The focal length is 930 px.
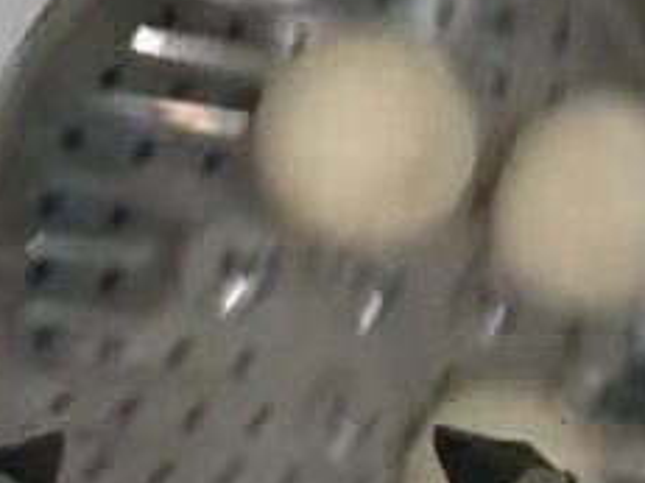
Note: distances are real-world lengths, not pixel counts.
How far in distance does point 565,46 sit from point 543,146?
47 mm

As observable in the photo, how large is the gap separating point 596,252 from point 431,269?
5.8 cm

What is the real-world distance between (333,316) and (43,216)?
0.365ft

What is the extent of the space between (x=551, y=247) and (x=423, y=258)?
46mm

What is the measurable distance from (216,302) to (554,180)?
0.125 metres

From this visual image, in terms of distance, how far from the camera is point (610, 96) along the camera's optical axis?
0.369 meters

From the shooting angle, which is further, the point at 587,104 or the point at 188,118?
the point at 587,104

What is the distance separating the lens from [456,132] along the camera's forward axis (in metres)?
0.300

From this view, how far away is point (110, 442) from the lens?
32.5cm

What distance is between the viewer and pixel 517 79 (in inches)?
14.03

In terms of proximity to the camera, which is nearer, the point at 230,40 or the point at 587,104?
the point at 230,40

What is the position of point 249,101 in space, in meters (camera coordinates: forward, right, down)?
(0.323, -0.026, -0.049)

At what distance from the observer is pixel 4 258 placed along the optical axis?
0.299m

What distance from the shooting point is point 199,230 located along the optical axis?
32.3cm

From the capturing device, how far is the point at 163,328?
324 millimetres

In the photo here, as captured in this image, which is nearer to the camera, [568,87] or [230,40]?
[230,40]

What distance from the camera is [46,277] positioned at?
30.7cm

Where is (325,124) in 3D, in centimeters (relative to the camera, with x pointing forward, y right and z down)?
(29.0, 0.0, -3.6)

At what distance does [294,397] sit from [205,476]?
1.72 inches

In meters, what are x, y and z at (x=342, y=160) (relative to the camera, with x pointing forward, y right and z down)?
(0.292, 0.005, -0.025)

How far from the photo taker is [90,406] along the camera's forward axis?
12.59 inches
